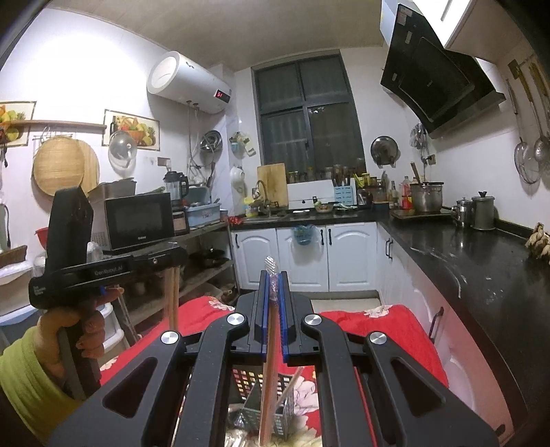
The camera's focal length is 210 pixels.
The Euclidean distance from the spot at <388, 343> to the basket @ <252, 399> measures 0.30 metres.
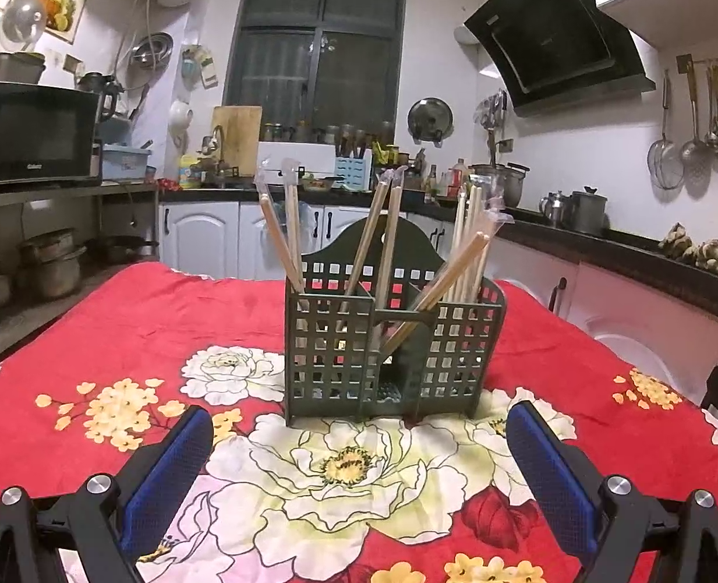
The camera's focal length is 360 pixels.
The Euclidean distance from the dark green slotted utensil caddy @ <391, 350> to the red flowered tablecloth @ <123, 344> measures 0.30 metres.
